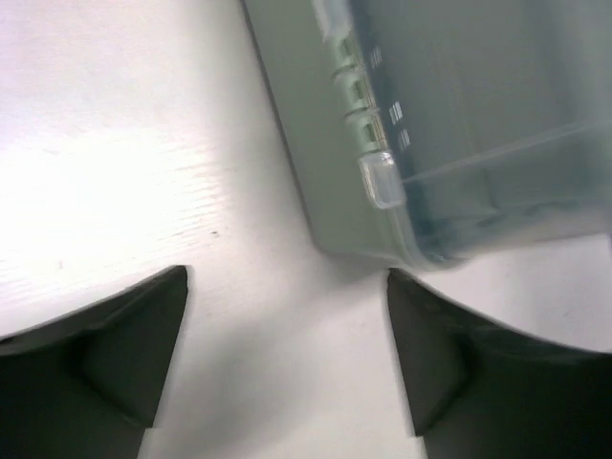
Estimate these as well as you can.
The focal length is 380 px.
What's the distance from my viewpoint to pixel (63,138)?
[a] 3 in [b] 8 in [c] 5 in
Answer:
b
Would pixel (506,246) be more than 14 in from the camera in this shot?
[a] No [b] Yes
Answer:
a
Distance from camera to pixel (551,76): does it exceed 4 in?
[a] Yes [b] No
Answer:
a
If I'm looking through this camera, how far away is pixel (142,178)?
[a] 9 in [b] 19 in [c] 41 in
Answer:
a
